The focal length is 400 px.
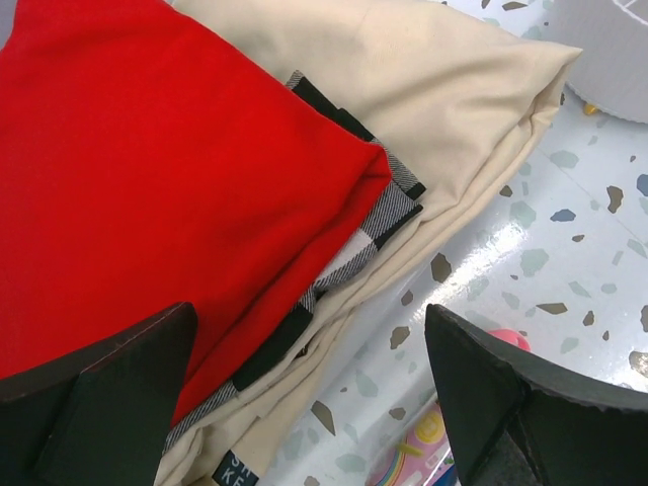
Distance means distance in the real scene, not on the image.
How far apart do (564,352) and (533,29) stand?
0.809 feet

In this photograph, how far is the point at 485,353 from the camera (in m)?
0.094

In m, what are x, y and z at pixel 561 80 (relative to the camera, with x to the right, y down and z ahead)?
(0.107, -0.077, 0.181)

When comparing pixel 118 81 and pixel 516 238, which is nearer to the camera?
pixel 118 81

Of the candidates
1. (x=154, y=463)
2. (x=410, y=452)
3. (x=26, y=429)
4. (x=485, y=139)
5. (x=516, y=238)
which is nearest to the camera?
(x=26, y=429)

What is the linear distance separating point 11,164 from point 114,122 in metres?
0.073

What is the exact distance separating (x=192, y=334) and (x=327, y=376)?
0.229ft

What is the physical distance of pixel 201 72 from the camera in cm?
16.7

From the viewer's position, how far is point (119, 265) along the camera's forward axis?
0.162m

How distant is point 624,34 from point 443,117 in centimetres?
12.1

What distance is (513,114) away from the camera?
17.9 centimetres

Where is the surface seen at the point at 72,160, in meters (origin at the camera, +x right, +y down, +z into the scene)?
(-0.119, -0.039, 0.180)

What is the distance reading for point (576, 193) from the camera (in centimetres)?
27.6

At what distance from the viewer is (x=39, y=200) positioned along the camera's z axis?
0.604ft

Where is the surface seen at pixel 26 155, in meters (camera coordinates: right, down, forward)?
(-0.152, -0.046, 0.196)

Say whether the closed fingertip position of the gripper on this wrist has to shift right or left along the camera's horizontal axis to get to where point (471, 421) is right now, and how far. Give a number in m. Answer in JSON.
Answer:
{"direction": "right", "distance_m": 0.045}

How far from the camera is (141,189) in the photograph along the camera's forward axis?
0.534 ft

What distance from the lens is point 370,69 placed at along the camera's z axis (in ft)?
0.666

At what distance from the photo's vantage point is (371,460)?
0.886 feet

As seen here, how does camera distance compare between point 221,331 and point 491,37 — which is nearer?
point 221,331

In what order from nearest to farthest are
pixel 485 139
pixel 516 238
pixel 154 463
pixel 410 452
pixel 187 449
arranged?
1. pixel 154 463
2. pixel 187 449
3. pixel 485 139
4. pixel 410 452
5. pixel 516 238

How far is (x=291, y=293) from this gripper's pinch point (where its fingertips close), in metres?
0.010

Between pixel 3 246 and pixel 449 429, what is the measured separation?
21.7cm

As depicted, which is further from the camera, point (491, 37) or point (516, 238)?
point (516, 238)

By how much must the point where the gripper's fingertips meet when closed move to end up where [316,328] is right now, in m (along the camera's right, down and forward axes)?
(0.002, 0.009, 0.013)

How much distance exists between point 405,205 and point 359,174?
2.8 cm

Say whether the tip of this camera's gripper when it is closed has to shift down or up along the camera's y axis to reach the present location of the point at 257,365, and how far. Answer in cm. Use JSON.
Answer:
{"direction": "down", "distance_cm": 2.1}
